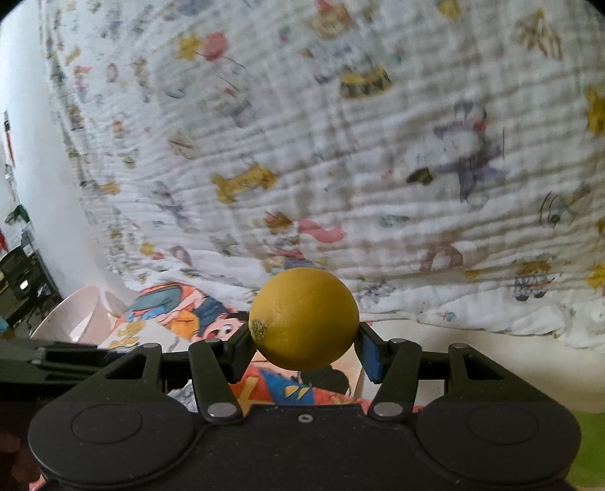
| required jaw opening for the yellow lemon seen at (303,323) | 49mm |
